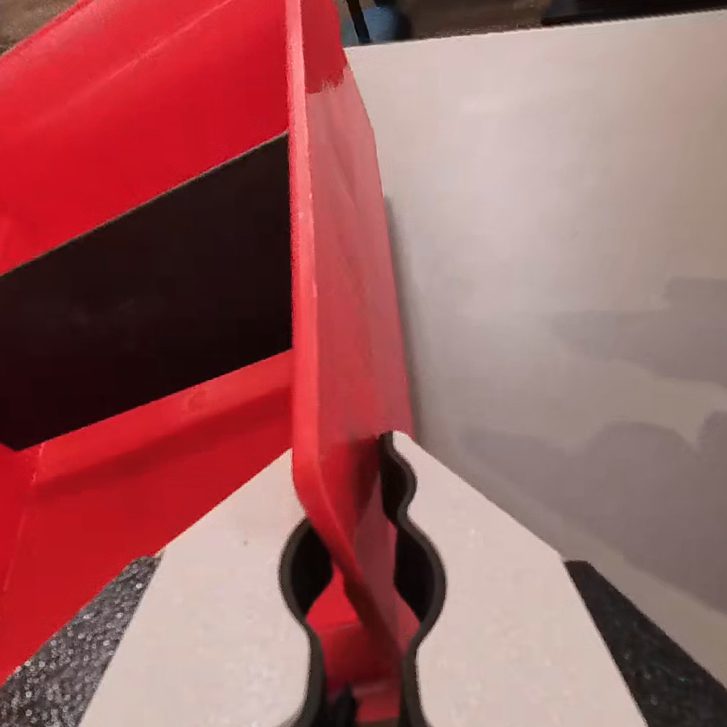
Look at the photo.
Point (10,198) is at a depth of 34.9 cm.
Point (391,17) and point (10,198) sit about 169.5 cm from each other.
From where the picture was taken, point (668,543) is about 19.5 cm away.
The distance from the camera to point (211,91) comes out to 32.2 cm.
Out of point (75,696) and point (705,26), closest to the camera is point (75,696).
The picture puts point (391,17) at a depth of 185.0 cm.
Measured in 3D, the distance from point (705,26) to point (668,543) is 25.4 cm.
